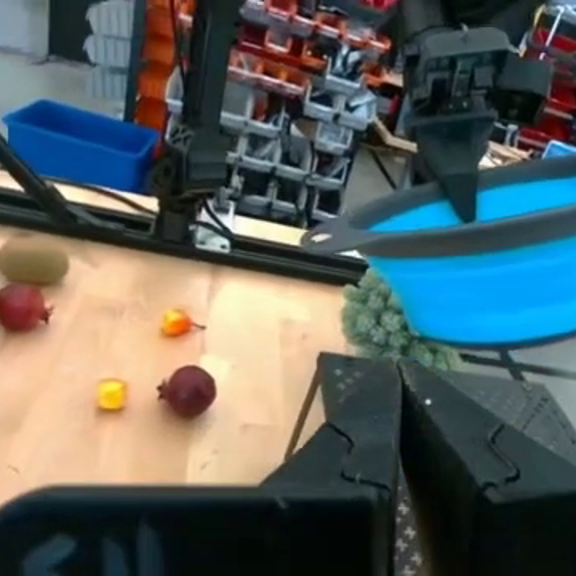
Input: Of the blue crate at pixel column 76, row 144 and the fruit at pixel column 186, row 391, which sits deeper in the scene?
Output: blue crate
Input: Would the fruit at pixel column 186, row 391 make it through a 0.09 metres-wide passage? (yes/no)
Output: Yes.
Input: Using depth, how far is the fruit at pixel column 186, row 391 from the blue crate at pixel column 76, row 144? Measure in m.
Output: 1.94
